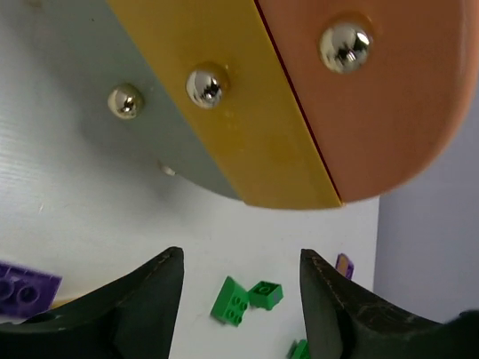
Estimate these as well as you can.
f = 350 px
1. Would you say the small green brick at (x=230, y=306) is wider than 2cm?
Yes
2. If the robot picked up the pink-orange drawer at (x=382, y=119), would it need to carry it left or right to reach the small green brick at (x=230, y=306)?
Left
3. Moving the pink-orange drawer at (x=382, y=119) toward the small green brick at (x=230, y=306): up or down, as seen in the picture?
Down
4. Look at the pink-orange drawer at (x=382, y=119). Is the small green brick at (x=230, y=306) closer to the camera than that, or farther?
Farther
